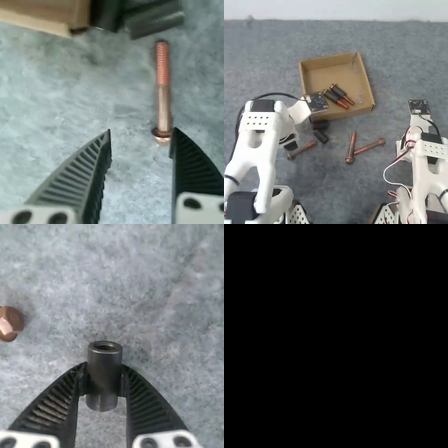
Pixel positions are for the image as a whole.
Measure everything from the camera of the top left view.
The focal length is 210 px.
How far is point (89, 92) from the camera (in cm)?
18.2
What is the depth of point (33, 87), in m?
0.18
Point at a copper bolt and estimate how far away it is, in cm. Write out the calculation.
Position in the image: (163, 89)
Edge pixels: (162, 41), (162, 141)
Size in pixels = 141 - 41 = 100 px
Physical size ≈ 8.5 cm
Depth = focal length × physical size / size in pixels = 210 × 8.5 / 100 = 17.9 cm
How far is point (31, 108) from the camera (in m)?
0.19
